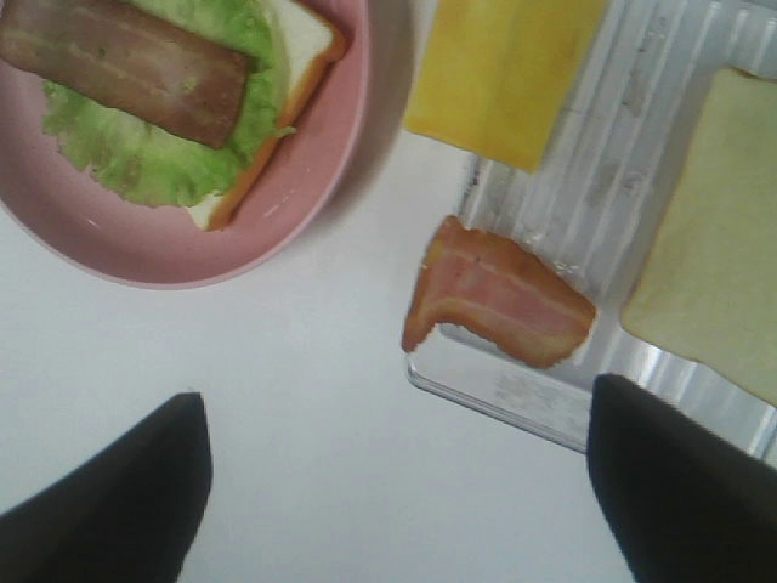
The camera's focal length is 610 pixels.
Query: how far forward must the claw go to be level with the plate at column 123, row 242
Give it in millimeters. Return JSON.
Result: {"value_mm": 183}
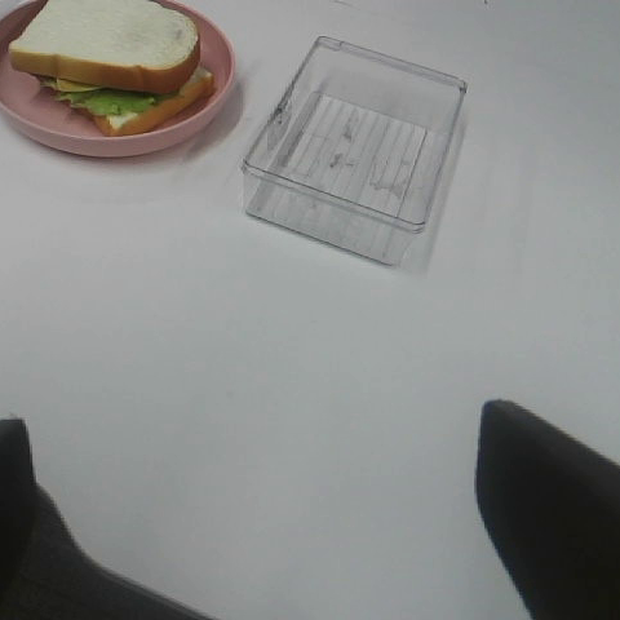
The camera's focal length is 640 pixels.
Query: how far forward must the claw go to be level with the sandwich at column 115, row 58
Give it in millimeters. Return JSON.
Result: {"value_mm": 415}
